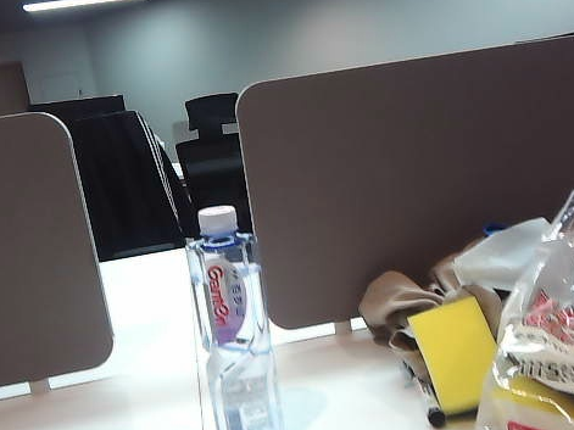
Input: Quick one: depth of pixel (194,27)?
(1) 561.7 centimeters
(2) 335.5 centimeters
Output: (1)
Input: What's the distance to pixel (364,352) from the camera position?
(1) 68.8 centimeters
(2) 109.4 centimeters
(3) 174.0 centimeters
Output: (1)
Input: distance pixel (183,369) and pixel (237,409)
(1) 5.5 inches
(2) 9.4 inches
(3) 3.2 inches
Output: (2)
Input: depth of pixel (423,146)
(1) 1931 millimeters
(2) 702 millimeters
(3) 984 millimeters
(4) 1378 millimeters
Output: (2)
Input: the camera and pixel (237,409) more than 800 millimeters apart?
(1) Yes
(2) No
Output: (2)
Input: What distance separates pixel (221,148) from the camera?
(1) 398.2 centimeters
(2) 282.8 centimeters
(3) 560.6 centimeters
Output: (2)
